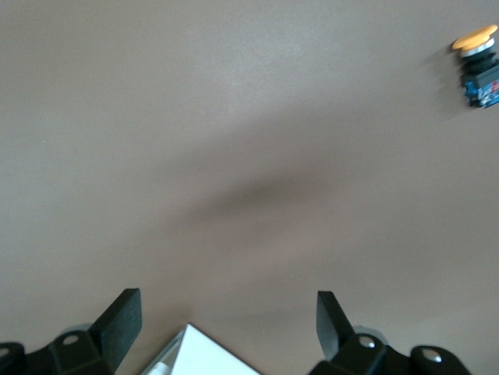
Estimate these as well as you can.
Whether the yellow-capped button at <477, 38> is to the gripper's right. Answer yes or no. Yes
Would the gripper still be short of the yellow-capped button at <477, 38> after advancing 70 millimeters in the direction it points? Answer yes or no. Yes
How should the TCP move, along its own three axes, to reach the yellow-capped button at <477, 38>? 251 millimeters to the right, 199 millimeters up, 174 millimeters forward
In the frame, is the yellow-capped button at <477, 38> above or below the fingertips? Above
